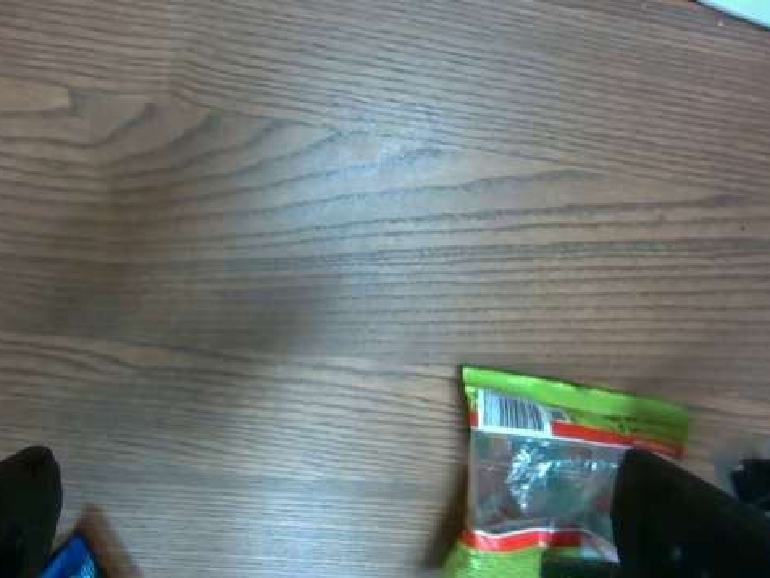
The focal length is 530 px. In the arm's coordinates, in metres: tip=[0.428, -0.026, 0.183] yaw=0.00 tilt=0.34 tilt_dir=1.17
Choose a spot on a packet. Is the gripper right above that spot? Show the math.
Packet: pixel (554, 428)
Where the gripper would land: (278, 305)
Error right in the picture: about 0.161 m
Error up in the picture: about -0.076 m
Picture right, in the arm's axes = (cos(yaw), sin(yaw)) = (cos(0.00), sin(0.00)) = (1.000, 0.000)
Picture up, in the arm's axes = (-sin(yaw), cos(yaw)) = (0.000, 1.000)
Move = error right * picture right + error up * picture up = 0.161 * (1.000, 0.000) + (-0.076) * (0.000, 1.000) = (0.161, -0.076) m
Target = tip + move = (0.428, -0.026) + (0.161, -0.076) = (0.589, -0.102) m
Distance to move = sqrt(0.161^2 + (-0.076)^2) = 0.178 m
Lined up (within 0.02 m)? 0.178 >= 0.02, so no
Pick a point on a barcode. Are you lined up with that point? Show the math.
Barcode: pixel (507, 412)
Where the gripper would land: (278, 305)
Error right in the picture: about 0.131 m
Error up in the picture: about -0.065 m
Picture right, in the arm's axes = (cos(yaw), sin(yaw)) = (cos(0.00), sin(0.00)) = (1.000, 0.000)
Picture up, in the arm's axes = (-sin(yaw), cos(yaw)) = (0.000, 1.000)
Move = error right * picture right + error up * picture up = 0.131 * (1.000, 0.000) + (-0.065) * (0.000, 1.000) = (0.131, -0.065) m
Target = tip + move = (0.428, -0.026) + (0.131, -0.065) = (0.559, -0.091) m
Distance to move = sqrt(0.131^2 + (-0.065)^2) = 0.146 m
Lined up (within 0.02 m)? 0.146 >= 0.02, so no
